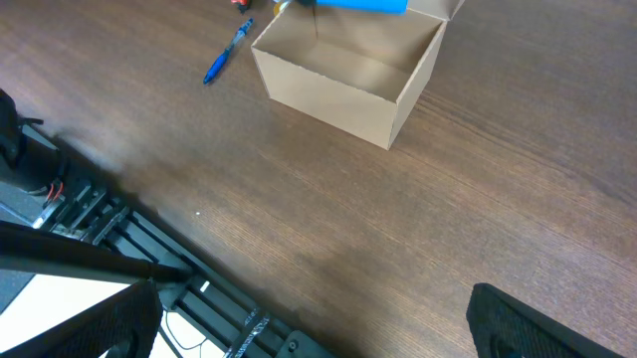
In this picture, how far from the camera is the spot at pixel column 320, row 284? 0.372 meters
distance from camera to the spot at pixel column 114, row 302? 0.075 meters
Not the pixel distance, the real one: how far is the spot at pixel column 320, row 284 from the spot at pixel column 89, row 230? 0.301 meters
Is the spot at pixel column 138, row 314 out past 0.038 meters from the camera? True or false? true
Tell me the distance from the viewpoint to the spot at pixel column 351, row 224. 0.395 meters
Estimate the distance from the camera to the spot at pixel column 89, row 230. 0.406 meters
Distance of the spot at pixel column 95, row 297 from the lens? 0.403 meters
